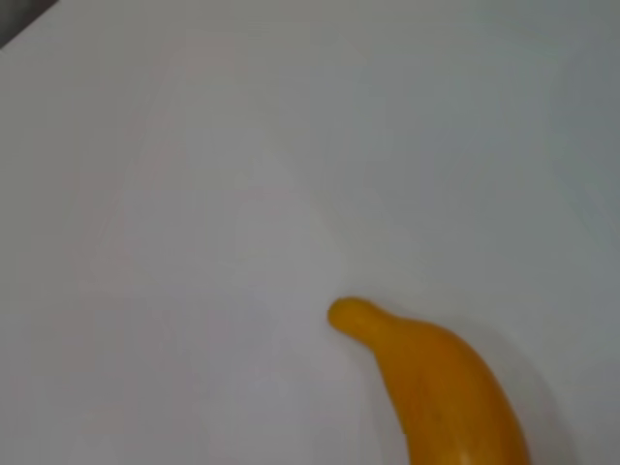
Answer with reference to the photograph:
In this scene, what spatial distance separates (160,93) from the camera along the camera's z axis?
0.352 meters

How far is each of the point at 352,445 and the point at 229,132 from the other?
17.4 centimetres

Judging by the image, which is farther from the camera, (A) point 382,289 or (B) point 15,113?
(B) point 15,113

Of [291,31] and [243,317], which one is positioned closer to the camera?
[243,317]

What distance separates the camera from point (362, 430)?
236 mm

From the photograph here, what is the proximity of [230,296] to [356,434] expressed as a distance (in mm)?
88

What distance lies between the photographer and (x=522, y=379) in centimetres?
21.8

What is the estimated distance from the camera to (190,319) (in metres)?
0.287

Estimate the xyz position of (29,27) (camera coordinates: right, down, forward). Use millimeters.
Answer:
(-193, -147, 420)

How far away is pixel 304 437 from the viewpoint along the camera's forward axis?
24.4cm

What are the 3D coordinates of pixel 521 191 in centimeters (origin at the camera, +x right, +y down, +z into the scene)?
(8.9, -1.8, 24.3)

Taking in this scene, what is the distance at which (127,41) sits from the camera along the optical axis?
379mm

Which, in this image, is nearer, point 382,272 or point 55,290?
point 382,272

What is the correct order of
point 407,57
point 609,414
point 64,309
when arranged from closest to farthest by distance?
point 609,414
point 407,57
point 64,309

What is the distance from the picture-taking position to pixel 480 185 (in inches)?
9.88

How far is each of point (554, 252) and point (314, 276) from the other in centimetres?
10.0

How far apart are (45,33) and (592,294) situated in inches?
14.99

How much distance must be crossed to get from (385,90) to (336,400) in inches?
5.82

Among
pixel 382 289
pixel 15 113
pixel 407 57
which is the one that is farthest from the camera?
pixel 15 113

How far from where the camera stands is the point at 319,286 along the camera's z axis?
0.870 feet

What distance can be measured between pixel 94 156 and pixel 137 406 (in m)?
0.156

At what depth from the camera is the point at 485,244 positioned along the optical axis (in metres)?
0.241

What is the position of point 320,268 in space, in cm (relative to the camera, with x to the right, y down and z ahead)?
(0.8, 1.5, 26.8)
